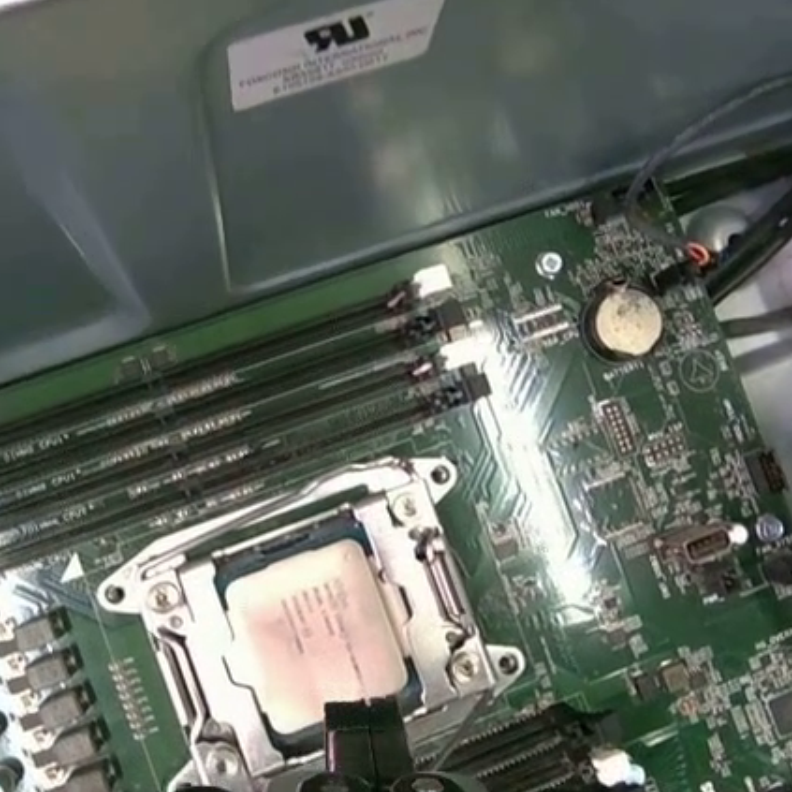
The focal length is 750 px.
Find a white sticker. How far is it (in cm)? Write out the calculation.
Position in the image: (339, 45)
Endpoints: (230, 78), (438, 16)
Size in pixels = sqrt((438 - 230)^2 + (78 - 16)^2) = 217 px
Real size: about 3.0 cm
Distance = focal length * real size / size in pixels = 750 * 3.0 / 217 = 10.4 cm
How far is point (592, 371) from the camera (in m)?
0.215
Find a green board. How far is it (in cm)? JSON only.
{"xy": [590, 457], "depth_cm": 21.3}
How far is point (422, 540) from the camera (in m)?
0.201
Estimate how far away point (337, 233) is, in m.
0.183
